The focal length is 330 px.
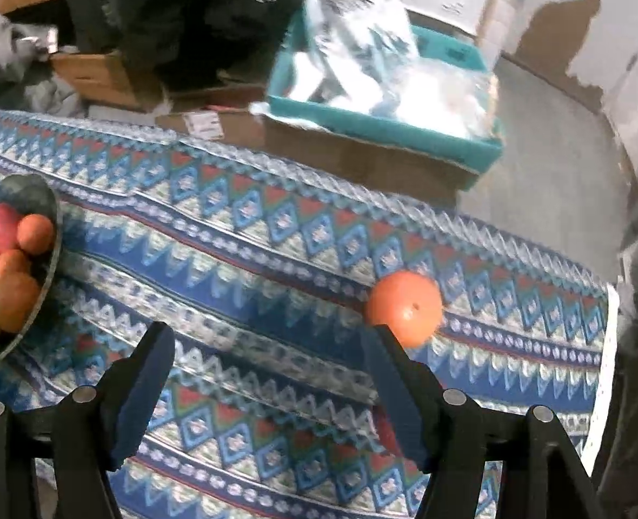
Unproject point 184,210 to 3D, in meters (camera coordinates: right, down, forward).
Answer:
(-0.131, -0.047, 0.305)

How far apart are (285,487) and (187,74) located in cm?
87.1

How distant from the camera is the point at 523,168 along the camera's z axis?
900 mm

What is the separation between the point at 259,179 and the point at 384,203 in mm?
126

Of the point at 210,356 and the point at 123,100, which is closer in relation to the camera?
the point at 210,356

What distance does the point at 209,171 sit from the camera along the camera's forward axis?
0.319 m

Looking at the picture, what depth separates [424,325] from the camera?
259mm

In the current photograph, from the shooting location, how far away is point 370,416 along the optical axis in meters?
0.276

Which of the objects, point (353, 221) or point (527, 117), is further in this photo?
point (527, 117)

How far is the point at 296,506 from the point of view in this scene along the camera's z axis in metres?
0.230

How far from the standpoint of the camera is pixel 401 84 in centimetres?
42.9

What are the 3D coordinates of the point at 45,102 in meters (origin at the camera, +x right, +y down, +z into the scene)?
(-0.769, -0.455, 0.638)

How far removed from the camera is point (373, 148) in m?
0.459

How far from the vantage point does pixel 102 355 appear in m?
0.242

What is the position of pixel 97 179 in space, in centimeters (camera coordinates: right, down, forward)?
(-25.9, -9.4, 32.4)

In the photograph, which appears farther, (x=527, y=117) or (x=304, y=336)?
(x=527, y=117)

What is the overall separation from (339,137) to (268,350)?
312 millimetres

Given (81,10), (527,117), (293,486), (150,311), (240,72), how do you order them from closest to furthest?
(293,486) < (150,311) < (81,10) < (240,72) < (527,117)

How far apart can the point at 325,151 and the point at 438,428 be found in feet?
1.523

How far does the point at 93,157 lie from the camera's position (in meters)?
0.328

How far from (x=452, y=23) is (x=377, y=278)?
21.44 inches

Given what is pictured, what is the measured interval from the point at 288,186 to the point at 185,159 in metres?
0.112

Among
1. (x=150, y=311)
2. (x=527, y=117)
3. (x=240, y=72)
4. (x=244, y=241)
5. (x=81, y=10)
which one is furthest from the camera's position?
(x=527, y=117)
